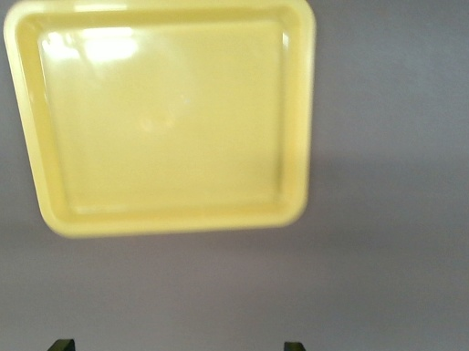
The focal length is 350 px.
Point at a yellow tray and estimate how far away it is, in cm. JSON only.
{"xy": [164, 108], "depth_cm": 42.9}
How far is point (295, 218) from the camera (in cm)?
48.2
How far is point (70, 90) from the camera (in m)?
0.418
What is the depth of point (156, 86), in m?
0.420
